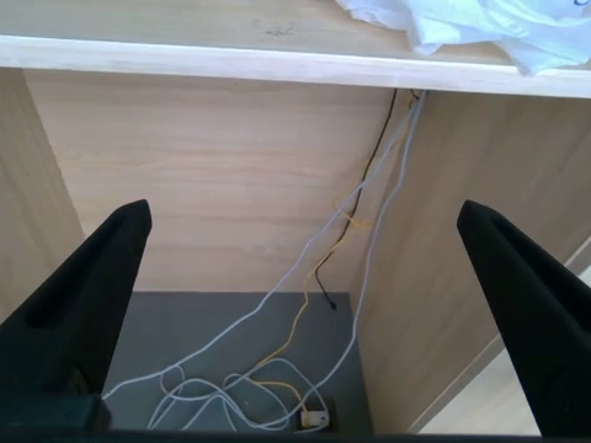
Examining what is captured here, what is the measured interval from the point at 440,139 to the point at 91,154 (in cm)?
67.7

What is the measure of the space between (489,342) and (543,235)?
17.9 centimetres

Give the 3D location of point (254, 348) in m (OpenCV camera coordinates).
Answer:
(-0.115, 0.346, 1.078)

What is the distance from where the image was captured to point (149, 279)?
1.124 metres

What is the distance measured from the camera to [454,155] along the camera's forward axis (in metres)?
0.666

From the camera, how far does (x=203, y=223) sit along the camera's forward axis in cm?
98.6

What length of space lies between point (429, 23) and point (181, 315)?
103.0 centimetres

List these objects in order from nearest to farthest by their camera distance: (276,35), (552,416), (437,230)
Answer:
(552,416) < (276,35) < (437,230)

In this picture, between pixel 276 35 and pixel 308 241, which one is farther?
pixel 308 241

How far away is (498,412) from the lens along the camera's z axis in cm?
70.2

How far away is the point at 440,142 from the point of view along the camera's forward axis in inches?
27.91

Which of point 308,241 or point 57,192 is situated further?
point 308,241

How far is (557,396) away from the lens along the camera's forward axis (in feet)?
0.283

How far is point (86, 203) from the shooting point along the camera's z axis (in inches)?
35.60

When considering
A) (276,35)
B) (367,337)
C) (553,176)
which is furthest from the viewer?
(367,337)

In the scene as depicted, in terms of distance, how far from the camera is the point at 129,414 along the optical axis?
0.946 metres

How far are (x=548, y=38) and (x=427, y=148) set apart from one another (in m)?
0.510

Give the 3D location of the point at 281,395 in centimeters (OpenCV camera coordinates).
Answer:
(-3.9, 44.5, 101.4)

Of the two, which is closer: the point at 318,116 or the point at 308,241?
the point at 318,116

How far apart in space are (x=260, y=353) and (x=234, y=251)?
0.927ft

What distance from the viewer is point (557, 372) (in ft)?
0.284

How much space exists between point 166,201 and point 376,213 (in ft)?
1.636

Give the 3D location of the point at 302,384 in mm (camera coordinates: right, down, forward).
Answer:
(14, 424, 1036)
